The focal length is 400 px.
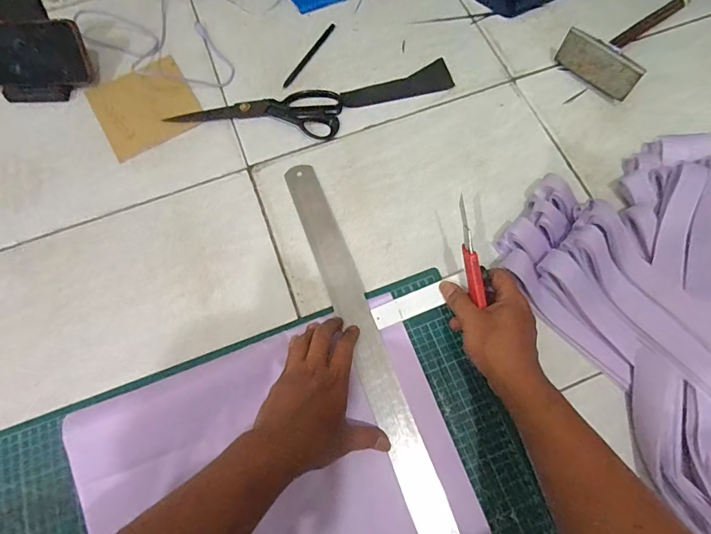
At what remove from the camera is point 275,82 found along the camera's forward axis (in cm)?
57.6

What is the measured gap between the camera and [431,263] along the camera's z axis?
0.481 m

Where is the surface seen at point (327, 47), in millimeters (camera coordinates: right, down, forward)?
(-43, -332, 602)

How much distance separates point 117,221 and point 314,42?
1.259 feet

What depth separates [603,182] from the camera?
510 mm

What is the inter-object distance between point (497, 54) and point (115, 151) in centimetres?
56.1

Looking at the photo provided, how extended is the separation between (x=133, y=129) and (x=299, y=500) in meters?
0.519

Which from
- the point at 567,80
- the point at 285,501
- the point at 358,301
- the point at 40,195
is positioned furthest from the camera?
the point at 567,80

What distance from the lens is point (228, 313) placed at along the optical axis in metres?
0.462

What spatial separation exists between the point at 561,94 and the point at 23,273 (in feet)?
2.442

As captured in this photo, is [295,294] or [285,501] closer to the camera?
[285,501]

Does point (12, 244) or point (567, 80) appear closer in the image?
point (12, 244)

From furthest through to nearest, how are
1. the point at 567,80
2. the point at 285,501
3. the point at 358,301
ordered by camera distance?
the point at 567,80, the point at 358,301, the point at 285,501

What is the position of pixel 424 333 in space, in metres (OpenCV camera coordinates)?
(0.078, 0.075, 0.451)

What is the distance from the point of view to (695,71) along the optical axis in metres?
0.576

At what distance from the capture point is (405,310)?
17.47 inches

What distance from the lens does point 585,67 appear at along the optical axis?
548 mm

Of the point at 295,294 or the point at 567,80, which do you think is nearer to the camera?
the point at 295,294

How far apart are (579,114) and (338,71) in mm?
347

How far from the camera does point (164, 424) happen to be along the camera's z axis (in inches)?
15.93

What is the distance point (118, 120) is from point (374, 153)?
0.363 meters

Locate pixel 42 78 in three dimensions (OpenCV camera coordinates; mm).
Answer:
(-444, -266, 563)

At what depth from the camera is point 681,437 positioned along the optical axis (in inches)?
15.33
